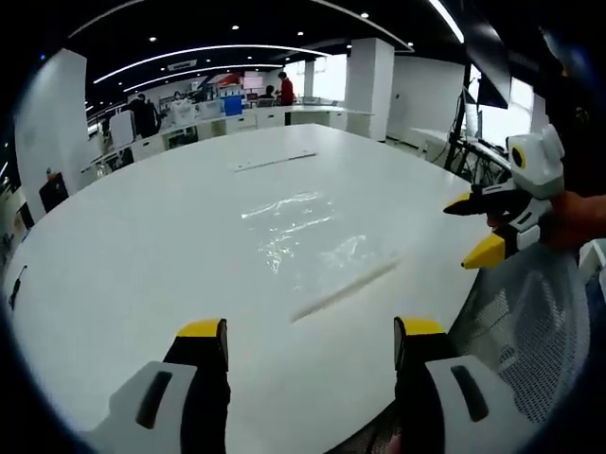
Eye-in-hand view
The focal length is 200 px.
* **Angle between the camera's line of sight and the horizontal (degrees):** 38 degrees
